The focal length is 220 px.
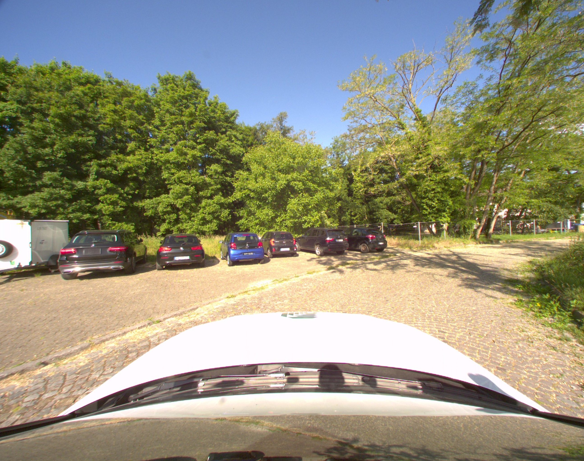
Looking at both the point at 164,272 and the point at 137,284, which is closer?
the point at 137,284

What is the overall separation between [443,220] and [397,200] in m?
18.4

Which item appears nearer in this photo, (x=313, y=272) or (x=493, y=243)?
(x=313, y=272)

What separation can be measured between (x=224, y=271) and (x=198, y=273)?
0.90m

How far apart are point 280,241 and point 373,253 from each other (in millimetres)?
6262

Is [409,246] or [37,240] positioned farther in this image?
[409,246]

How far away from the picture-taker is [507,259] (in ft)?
34.0

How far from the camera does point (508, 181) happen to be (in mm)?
19538

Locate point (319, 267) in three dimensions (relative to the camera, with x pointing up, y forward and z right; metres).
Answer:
(-1.56, 8.89, 0.94)

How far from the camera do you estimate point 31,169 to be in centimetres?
1732

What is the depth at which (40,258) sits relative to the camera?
313 inches

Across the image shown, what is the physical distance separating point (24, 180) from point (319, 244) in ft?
66.4

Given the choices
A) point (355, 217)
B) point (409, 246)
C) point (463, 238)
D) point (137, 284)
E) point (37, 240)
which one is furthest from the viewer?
point (355, 217)

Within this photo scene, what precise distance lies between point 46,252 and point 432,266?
14786 mm

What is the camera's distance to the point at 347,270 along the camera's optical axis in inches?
329

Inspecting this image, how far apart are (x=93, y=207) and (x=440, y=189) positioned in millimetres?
27639

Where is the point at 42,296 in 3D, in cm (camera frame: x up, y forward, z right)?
(-165, 539, -625)

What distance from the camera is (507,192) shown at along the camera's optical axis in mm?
18328

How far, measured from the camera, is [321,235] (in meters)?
13.0

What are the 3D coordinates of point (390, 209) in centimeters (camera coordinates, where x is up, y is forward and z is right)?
(398, 4334, 1867)

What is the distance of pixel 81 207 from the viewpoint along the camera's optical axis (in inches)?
645

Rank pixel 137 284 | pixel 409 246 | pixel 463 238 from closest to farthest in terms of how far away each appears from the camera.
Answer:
1. pixel 137 284
2. pixel 409 246
3. pixel 463 238

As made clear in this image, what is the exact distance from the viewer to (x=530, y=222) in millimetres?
25259
